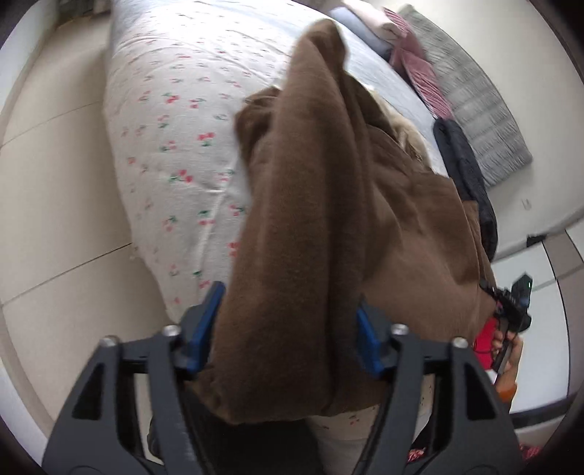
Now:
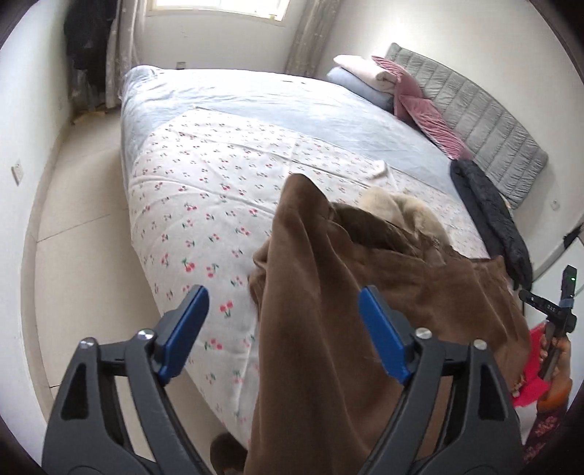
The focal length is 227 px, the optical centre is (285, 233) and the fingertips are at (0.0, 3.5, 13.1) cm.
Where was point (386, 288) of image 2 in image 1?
[378, 162]
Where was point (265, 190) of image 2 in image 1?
[259, 64]
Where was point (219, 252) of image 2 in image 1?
[207, 91]
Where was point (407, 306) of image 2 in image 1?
[397, 188]
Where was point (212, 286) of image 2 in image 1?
[194, 115]
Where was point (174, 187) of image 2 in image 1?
[168, 42]
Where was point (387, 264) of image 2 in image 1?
[380, 141]
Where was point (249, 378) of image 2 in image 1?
[221, 220]
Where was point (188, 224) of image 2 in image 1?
[178, 67]
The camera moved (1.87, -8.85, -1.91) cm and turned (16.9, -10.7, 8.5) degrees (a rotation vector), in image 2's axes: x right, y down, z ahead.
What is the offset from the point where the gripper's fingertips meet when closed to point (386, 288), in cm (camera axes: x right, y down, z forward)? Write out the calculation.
Match in image 1: (378, 162)
Lens distortion: too large to triangulate
Depth by eye ≈ 23.8 cm
Right of the camera ≈ 11.6 cm
Down from the camera ≈ 6.3 cm
Offset = (right, down, depth) - fingertips = (11.6, 6.3, 23.8) - (0.0, 3.5, 13.1) = (11.6, 2.8, 10.7) cm
If I closed now, would that point be between the fingertips? no
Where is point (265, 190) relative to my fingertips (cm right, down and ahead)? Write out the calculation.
Match in image 1: (259, 64)
Lens distortion: too large to triangulate
Depth by eye ≈ 34.8 cm
Right of the camera ≈ -3.2 cm
Down from the camera ≈ -6.8 cm
Offset = (right, down, depth) - fingertips = (-3.2, -6.8, 34.8) - (0.0, 3.5, 13.1) = (-3.2, -10.3, 21.7) cm
If I closed now, would that point be between the fingertips? no
